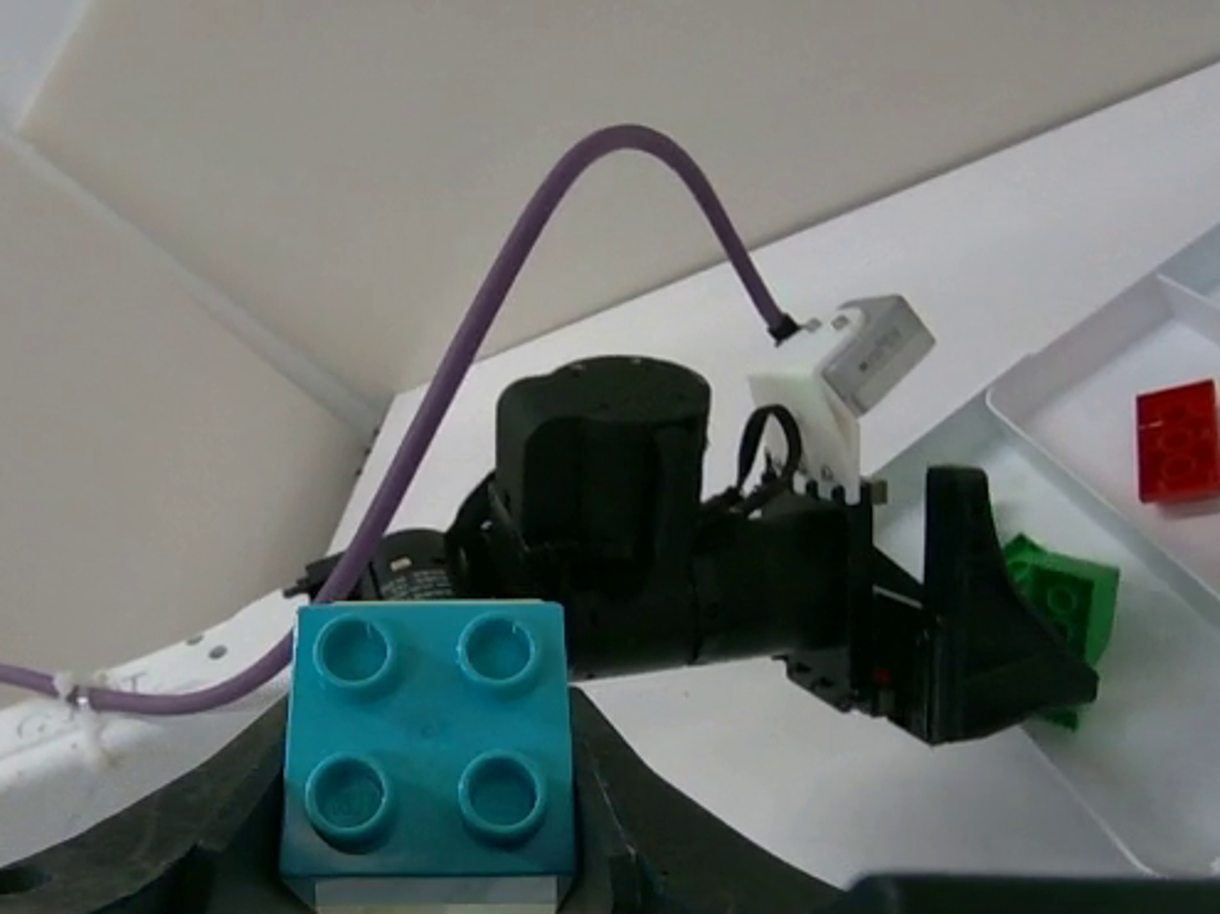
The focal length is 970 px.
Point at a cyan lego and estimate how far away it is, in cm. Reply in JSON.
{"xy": [432, 806], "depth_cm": 10.1}
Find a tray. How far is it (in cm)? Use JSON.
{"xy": [1154, 757], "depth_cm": 40.8}
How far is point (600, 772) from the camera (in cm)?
10.5
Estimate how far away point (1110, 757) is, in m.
0.420
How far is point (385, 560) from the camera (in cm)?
35.4
